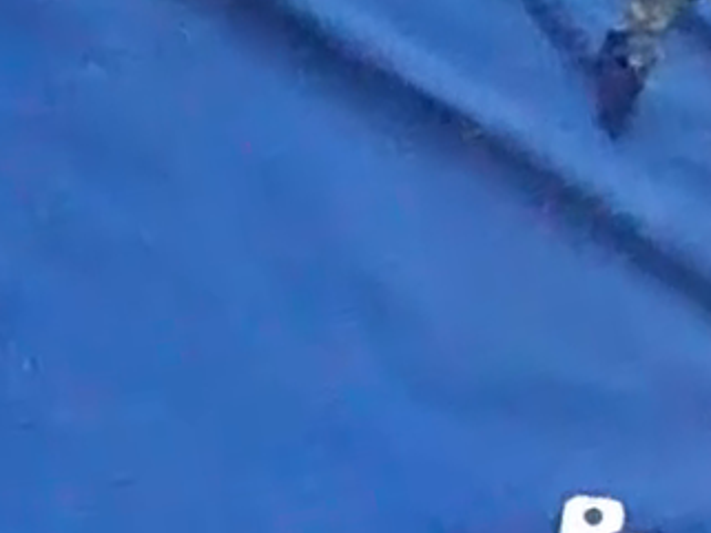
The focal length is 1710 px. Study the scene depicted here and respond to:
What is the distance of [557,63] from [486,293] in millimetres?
62

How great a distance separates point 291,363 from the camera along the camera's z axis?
39.1cm

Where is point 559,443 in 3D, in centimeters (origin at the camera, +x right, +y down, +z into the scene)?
(4.4, 3.9, 37.0)

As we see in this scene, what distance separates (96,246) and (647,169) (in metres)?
0.131

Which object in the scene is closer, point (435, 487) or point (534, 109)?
point (435, 487)

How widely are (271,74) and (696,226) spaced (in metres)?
0.112

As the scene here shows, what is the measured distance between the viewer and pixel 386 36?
42.3cm

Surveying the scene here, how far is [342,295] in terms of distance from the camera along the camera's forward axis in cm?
39.7

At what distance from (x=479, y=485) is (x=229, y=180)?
0.099 meters

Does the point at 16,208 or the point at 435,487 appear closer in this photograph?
the point at 435,487

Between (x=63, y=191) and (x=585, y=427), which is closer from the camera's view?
(x=585, y=427)

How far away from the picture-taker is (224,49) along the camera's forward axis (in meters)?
0.428

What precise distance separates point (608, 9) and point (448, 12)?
1.56 inches

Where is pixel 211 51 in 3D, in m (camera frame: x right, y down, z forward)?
(-0.036, -0.053, 0.428)

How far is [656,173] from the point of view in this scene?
39.4 cm

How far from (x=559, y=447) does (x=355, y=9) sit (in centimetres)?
12.7

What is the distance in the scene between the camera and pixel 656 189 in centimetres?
39.3

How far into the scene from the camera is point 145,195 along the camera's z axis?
1.361 feet

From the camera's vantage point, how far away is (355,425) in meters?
0.381

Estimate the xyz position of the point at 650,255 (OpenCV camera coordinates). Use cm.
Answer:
(6.7, -0.3, 38.6)

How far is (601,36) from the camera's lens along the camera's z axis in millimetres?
411
